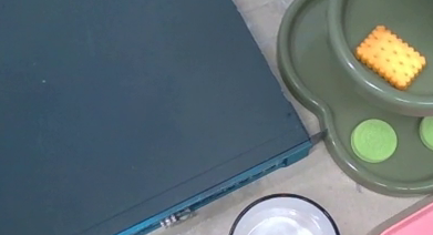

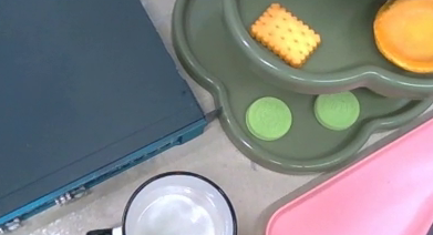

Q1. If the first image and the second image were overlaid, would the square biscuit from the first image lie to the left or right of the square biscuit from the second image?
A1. right

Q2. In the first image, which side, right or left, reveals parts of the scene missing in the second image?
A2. left

